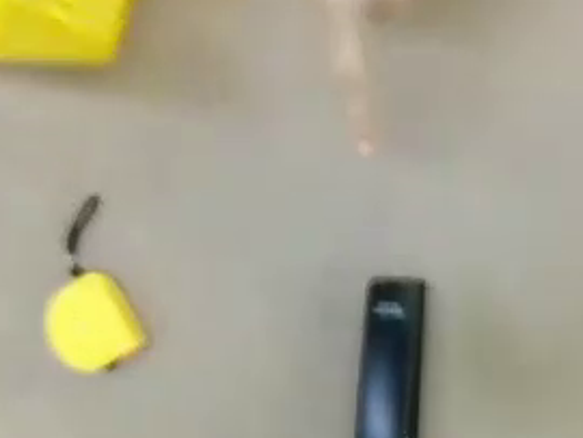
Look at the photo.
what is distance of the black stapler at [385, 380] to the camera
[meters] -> 0.418 meters.
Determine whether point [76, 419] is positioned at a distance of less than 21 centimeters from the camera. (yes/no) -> No.
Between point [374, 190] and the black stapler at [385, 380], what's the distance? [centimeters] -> 11.5 centimeters.
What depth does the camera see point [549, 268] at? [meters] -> 0.437 meters.
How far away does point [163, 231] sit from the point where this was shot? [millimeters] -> 506 millimeters.
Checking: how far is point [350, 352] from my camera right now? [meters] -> 0.471 meters.
